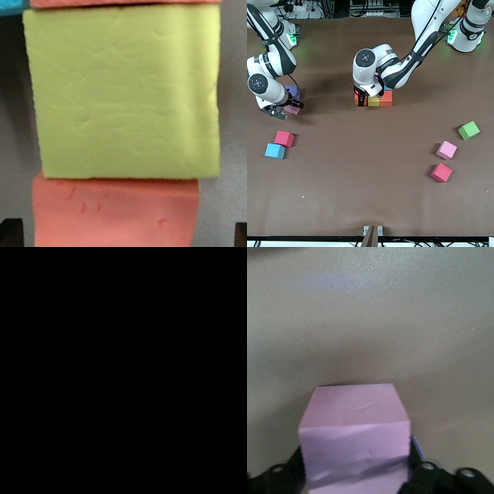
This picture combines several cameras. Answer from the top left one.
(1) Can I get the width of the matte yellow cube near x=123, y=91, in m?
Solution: 0.059
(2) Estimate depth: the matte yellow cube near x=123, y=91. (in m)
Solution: 0.113
